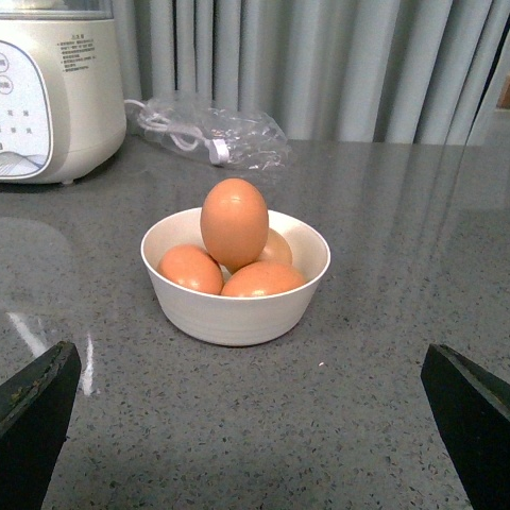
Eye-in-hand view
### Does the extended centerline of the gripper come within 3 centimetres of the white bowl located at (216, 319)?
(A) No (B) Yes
A

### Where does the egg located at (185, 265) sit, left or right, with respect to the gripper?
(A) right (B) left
B

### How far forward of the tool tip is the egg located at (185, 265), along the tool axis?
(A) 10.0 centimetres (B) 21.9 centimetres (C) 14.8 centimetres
C

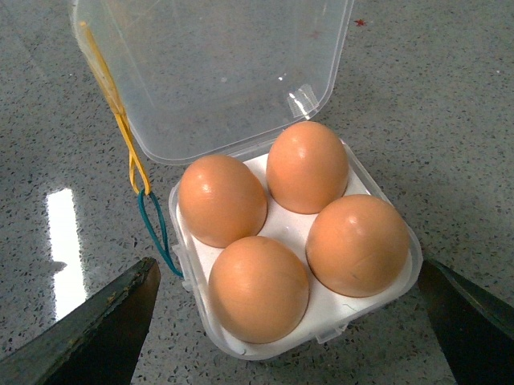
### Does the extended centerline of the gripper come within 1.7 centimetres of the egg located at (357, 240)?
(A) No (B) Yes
A

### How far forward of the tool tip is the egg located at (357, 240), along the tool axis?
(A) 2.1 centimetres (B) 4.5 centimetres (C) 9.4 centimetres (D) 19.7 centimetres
A

